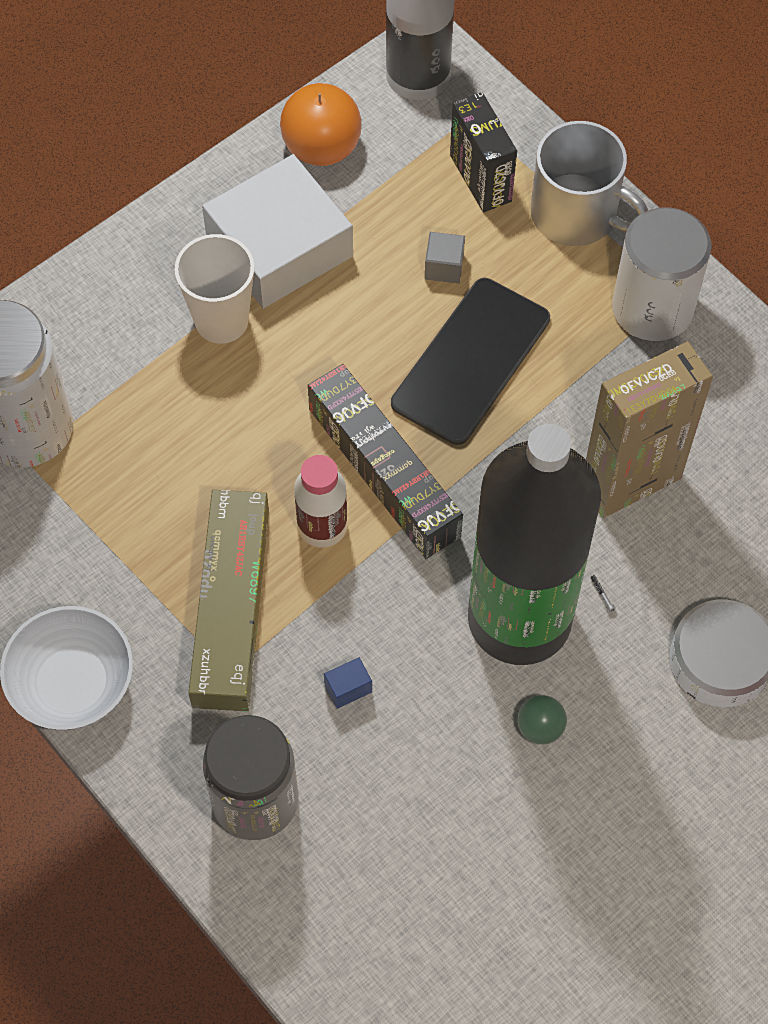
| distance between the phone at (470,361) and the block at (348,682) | 0.33 m. |
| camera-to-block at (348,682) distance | 1.58 m. |
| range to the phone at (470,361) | 1.73 m. |
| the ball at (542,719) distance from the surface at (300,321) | 0.44 m. |
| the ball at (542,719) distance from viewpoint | 1.56 m. |
